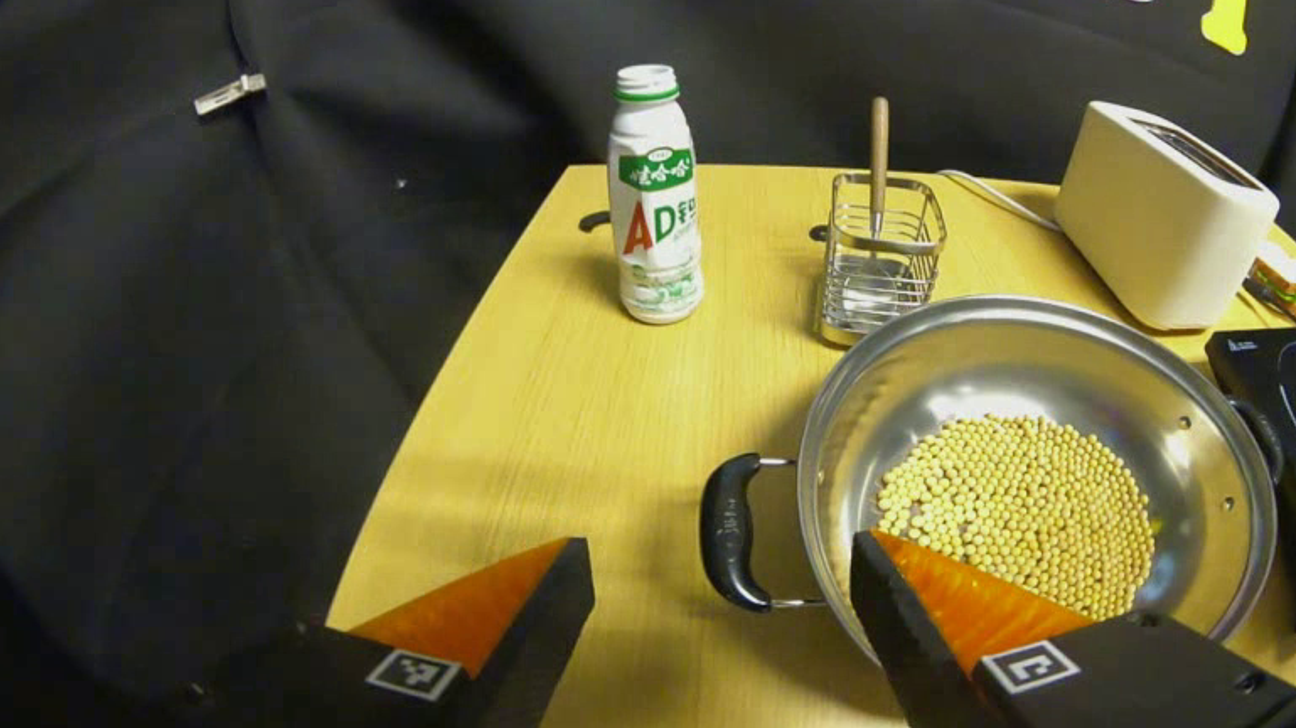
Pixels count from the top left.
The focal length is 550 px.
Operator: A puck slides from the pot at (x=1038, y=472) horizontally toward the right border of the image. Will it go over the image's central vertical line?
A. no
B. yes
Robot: A.
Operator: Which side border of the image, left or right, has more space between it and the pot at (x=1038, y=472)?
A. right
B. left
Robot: B.
